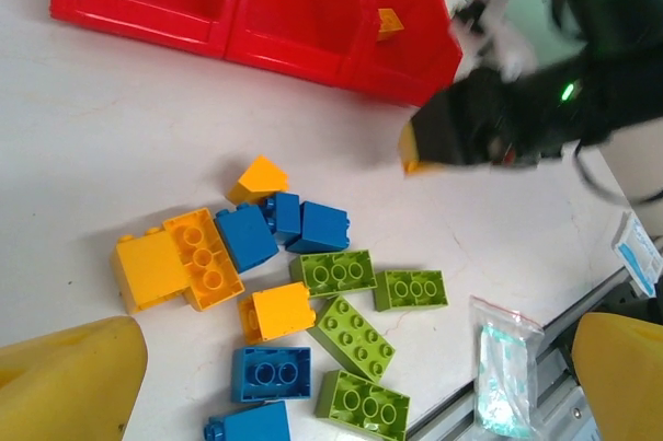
Prompt: To pan the camera from the blue brick at pixel (266, 374) toward the lime green lego at pixel (402, 290), which way should it not turn, right or left?
Response: left

Prompt: Cutting the photo along a vertical line between the lime green lego at pixel (402, 290) and the blue brick at pixel (266, 374), which half, right or left, would the blue brick at pixel (266, 374) end up in?
Response: left

